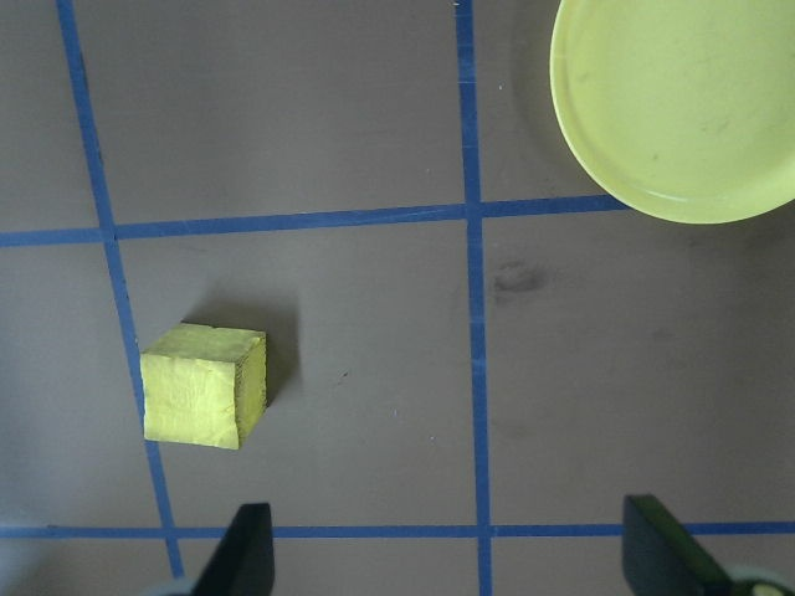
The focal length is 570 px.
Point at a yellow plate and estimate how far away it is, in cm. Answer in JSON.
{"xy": [675, 90], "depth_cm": 33.4}
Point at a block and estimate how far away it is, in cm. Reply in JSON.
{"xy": [203, 373], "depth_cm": 34.7}
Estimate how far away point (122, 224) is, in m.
0.39
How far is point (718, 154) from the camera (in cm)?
34.2
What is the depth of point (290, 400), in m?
0.41
